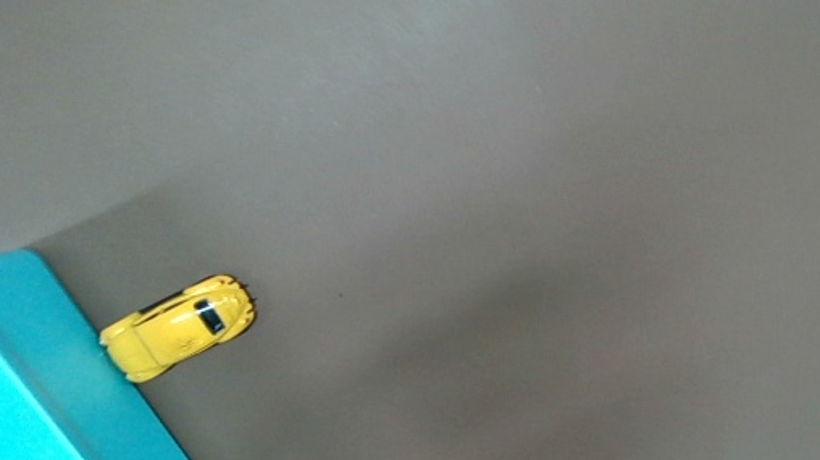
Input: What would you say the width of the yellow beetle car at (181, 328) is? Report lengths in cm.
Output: approx. 4.3 centimeters
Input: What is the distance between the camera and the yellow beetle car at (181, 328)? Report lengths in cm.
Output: approx. 44.1 centimeters
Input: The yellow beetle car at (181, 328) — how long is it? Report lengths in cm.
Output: approx. 10.8 centimeters
